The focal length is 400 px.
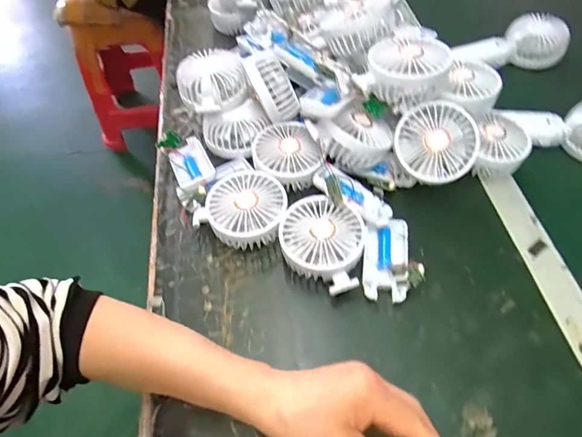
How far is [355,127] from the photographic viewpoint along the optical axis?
0.447m

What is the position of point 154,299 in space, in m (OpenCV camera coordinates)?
(-0.143, 0.084, 0.420)

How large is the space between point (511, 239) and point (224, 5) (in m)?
0.568

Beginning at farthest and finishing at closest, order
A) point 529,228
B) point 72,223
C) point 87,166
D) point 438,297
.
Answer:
point 72,223, point 87,166, point 529,228, point 438,297

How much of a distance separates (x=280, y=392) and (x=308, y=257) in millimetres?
157

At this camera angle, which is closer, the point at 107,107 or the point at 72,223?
the point at 107,107

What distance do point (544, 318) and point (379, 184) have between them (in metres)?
0.217

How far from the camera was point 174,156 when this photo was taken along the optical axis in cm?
51.2

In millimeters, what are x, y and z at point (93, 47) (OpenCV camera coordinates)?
(-650, -560, 1318)

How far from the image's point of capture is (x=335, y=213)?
0.419 metres

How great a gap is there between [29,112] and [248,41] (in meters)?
1.703

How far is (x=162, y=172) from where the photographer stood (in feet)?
1.747

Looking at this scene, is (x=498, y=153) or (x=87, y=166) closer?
(x=498, y=153)

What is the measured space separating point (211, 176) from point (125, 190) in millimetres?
1506

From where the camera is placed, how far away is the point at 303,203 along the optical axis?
433 millimetres

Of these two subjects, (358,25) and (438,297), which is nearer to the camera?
(438,297)

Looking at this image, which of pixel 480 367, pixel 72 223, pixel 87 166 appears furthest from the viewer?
pixel 72 223

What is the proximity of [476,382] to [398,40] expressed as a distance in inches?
14.58

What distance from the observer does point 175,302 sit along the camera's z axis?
0.410 m

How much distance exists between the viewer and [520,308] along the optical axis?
0.401 metres

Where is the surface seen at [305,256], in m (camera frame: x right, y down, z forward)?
(0.014, 0.038, 0.394)

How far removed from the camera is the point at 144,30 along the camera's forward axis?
49.63 inches

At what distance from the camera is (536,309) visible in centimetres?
39.9
